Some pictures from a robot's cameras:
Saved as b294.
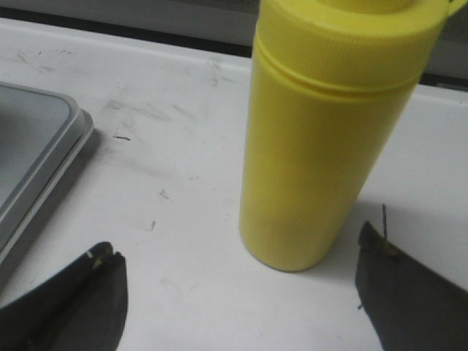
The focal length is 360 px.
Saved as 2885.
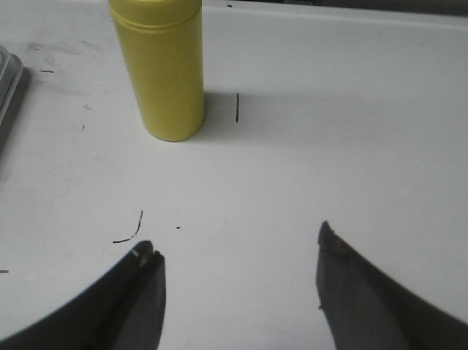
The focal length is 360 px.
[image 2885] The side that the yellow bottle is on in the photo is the left.
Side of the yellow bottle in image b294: right.
